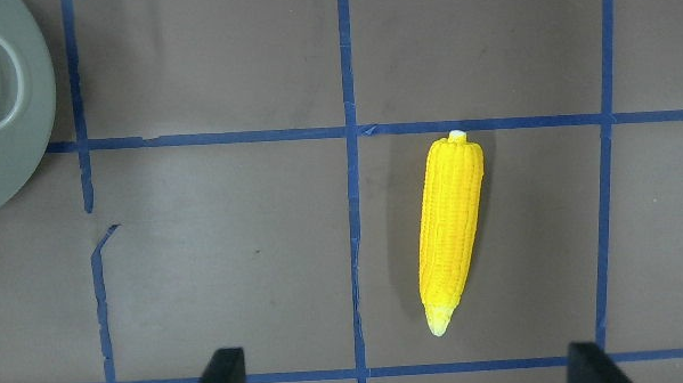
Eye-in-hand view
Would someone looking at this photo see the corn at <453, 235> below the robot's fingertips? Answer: No.
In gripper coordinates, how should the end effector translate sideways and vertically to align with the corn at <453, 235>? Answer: Shift 63 mm to the right and 32 mm down.
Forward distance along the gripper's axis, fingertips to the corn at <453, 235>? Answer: Roughly 297 mm ahead of the tips.
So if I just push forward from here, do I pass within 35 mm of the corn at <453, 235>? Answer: no
